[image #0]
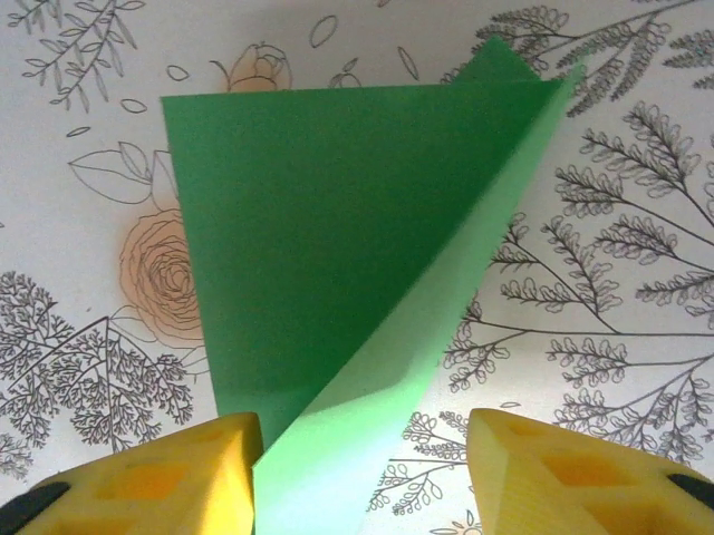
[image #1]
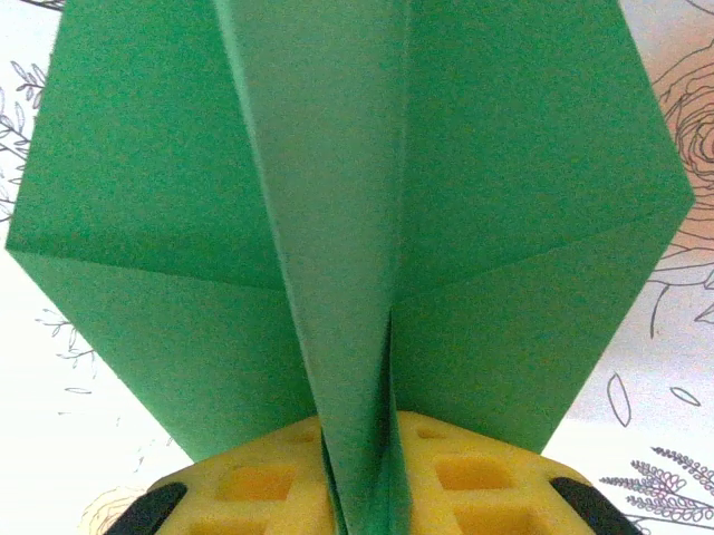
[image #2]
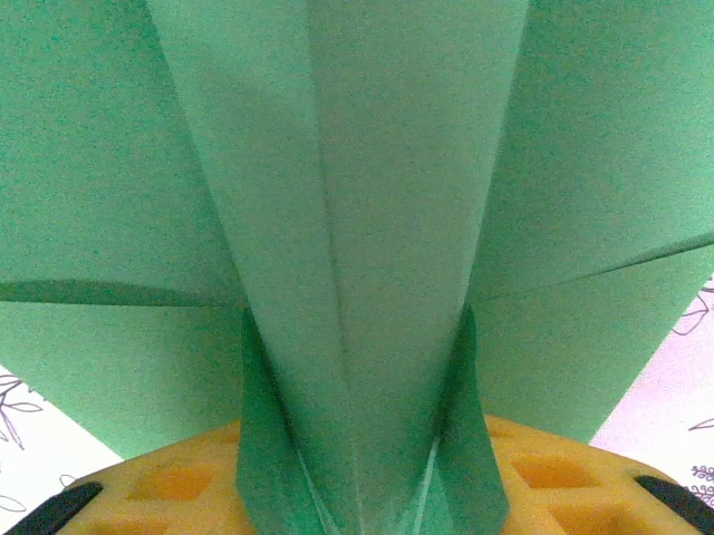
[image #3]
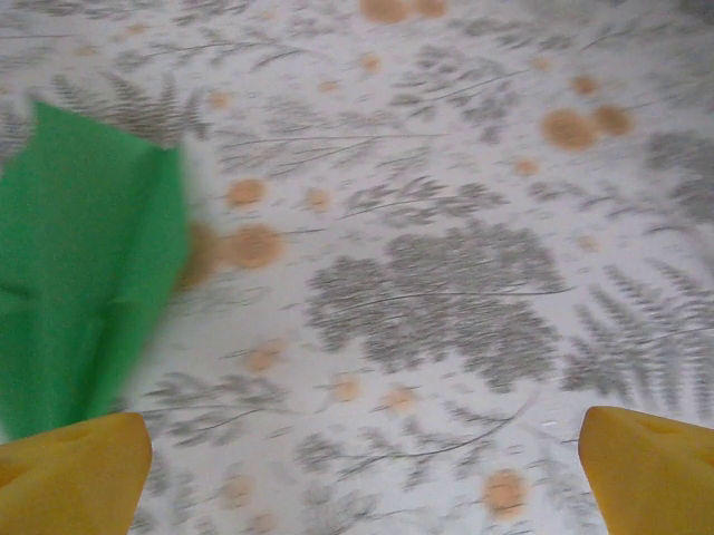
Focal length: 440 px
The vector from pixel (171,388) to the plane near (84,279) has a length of 71 millimeters.
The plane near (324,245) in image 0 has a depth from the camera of 104 millimeters.
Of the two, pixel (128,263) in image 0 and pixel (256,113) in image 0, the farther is pixel (128,263) in image 0.
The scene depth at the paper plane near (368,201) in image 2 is 59 millimeters.
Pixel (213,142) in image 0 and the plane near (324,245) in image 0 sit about 37 millimeters from each other.
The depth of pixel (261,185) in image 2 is 61 millimeters.
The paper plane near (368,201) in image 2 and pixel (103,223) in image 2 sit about 48 millimeters from each other.
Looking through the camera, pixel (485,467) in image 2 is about 69 millimeters away.
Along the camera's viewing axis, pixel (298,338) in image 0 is 110 millimeters out.
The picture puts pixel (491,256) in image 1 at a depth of 75 millimeters.
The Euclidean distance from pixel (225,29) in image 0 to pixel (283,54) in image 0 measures 16 millimeters.
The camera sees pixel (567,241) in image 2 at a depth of 79 millimeters.
